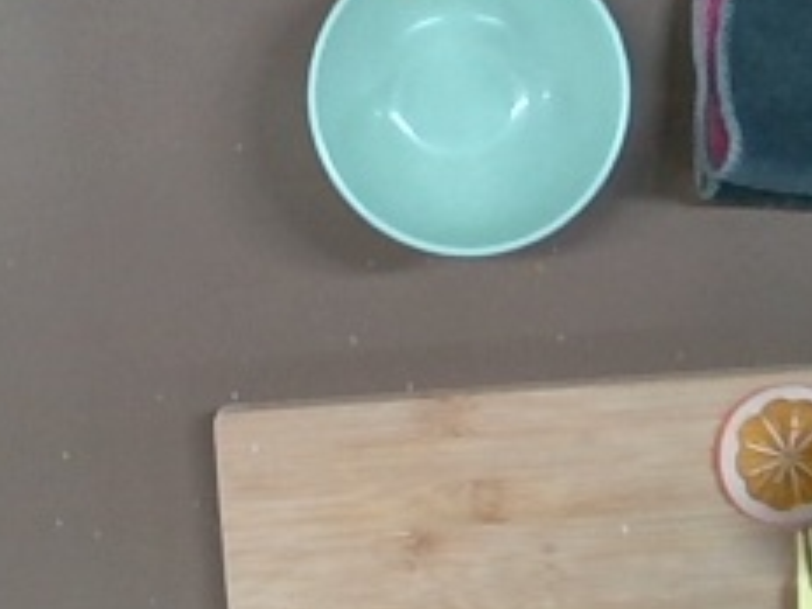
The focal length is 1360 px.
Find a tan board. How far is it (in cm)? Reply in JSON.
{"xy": [467, 568], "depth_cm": 55.8}
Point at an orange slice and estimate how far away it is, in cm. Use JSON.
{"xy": [785, 435], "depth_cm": 54.9}
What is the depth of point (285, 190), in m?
0.558
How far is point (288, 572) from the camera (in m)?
0.559
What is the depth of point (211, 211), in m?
0.559
